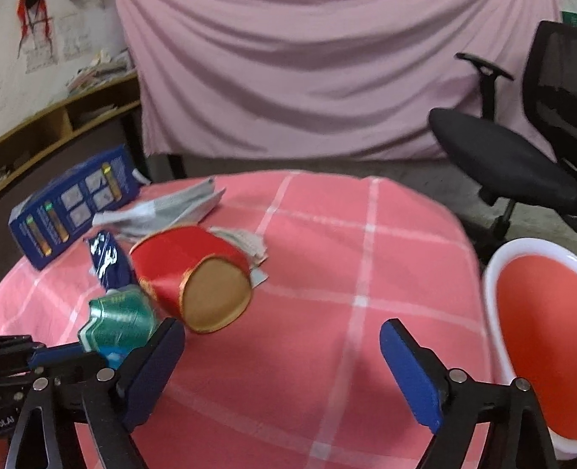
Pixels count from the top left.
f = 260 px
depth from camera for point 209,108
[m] 0.954 m
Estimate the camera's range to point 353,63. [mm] 749 mm
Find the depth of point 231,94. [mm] 910 mm
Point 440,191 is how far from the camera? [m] 1.003 m
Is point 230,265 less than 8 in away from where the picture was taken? yes
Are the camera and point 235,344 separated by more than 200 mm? no
